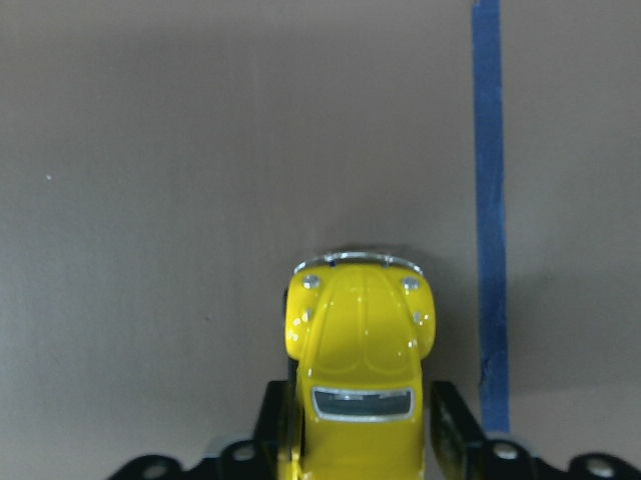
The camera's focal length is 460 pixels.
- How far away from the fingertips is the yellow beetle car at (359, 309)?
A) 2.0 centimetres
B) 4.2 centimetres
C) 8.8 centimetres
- B
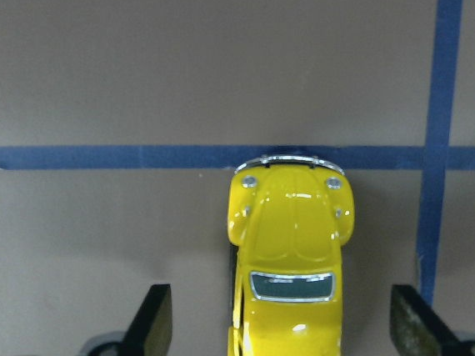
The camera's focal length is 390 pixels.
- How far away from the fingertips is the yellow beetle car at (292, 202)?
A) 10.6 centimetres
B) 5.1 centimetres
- B
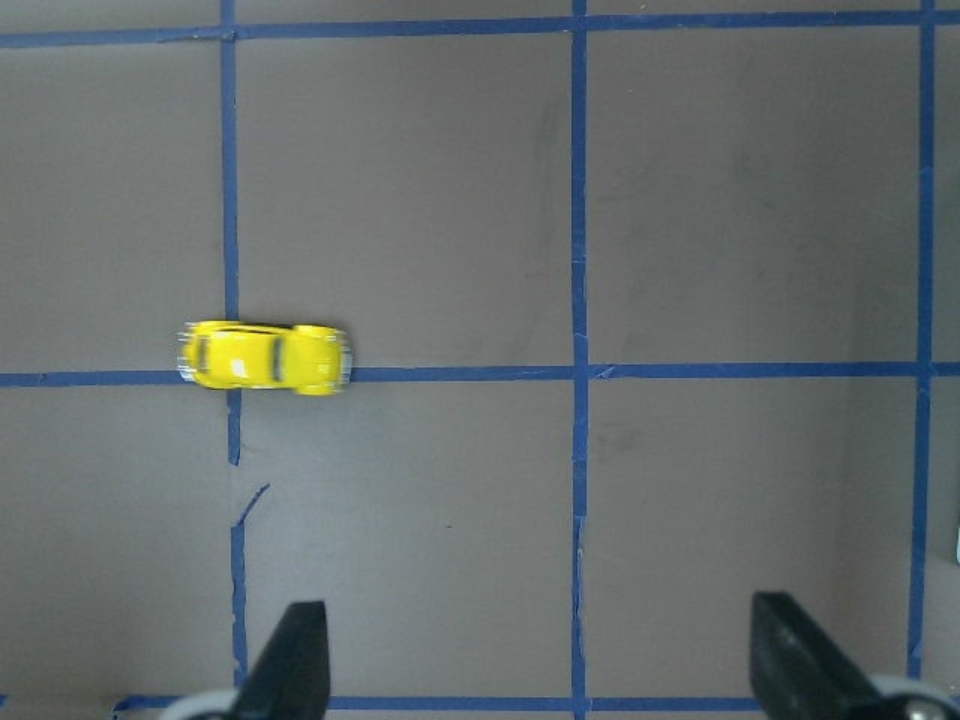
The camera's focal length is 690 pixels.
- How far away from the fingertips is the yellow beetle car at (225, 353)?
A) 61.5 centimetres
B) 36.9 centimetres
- B
